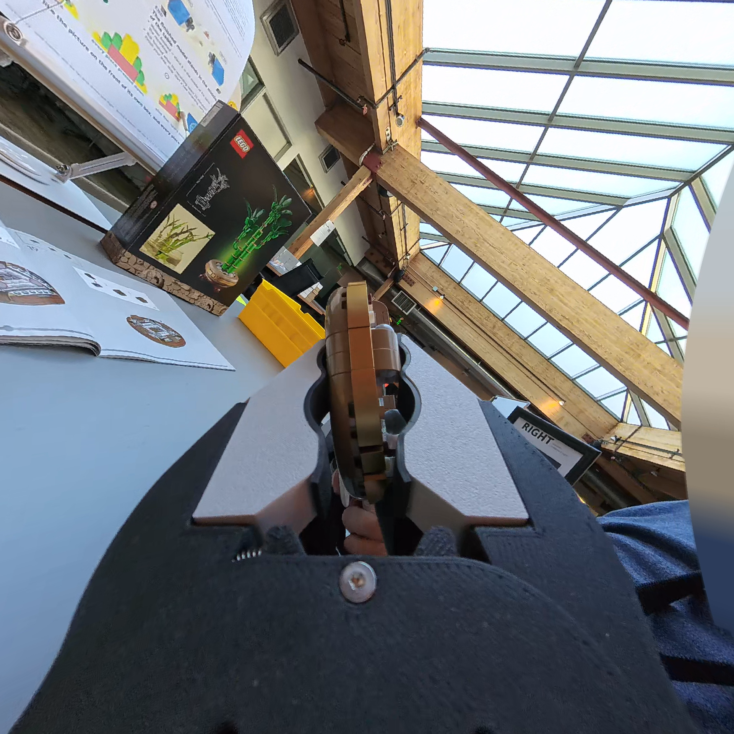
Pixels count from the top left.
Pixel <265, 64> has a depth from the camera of 154.2 inches.
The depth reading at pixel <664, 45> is 133.5 inches.
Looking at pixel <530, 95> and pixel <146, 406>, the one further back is pixel <530, 95>.
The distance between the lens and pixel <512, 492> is 2.7 inches.
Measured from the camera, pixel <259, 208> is 19.6 inches away.
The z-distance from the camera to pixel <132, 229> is 16.5 inches.
